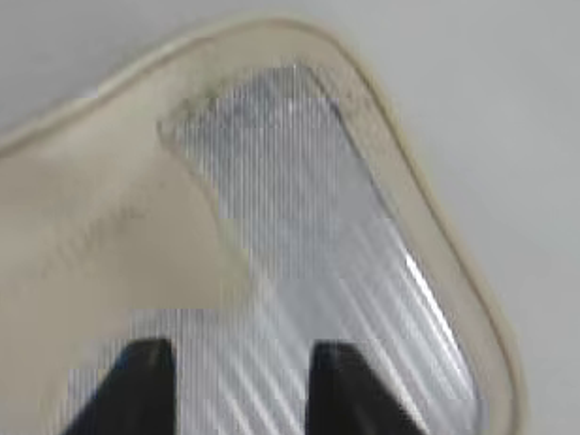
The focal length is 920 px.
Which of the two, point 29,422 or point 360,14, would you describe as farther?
point 360,14

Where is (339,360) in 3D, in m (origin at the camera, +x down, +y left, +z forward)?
(0.017, -0.006, 0.115)

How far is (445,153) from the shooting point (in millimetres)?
410

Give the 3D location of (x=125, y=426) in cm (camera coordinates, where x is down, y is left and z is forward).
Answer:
(2.1, 1.7, 9.4)

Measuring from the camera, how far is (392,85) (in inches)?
16.10

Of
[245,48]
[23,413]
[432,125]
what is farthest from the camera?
[432,125]

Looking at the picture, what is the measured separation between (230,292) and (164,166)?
1.29 inches

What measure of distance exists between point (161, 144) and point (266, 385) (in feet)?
0.197

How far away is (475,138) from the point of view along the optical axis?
0.418m

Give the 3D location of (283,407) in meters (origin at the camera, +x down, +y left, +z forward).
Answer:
(0.043, 0.002, 0.212)

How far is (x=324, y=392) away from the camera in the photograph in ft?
0.351

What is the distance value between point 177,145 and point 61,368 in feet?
0.187

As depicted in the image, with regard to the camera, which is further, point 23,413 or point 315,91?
point 315,91

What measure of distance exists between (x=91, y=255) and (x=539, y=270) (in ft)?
0.853

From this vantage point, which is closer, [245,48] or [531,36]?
[245,48]

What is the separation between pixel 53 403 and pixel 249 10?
0.239 metres

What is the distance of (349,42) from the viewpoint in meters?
0.407

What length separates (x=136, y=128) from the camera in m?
0.210

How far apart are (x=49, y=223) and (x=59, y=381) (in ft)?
0.109

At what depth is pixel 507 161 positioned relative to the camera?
421 mm

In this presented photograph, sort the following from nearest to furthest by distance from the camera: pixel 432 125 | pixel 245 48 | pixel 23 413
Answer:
pixel 23 413 → pixel 245 48 → pixel 432 125

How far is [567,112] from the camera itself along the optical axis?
17.37 inches

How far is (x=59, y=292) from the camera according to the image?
0.197 meters
